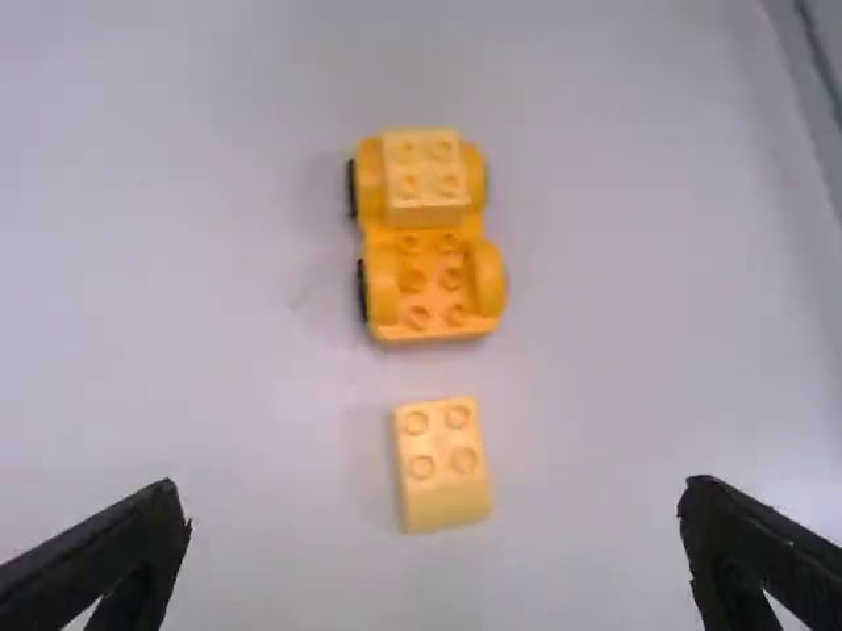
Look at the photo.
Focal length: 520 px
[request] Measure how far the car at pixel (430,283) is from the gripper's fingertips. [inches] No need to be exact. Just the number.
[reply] 5
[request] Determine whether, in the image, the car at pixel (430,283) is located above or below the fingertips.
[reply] above
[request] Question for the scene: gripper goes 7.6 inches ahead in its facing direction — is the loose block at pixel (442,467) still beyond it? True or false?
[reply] false
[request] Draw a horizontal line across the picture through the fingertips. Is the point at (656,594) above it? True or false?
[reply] false
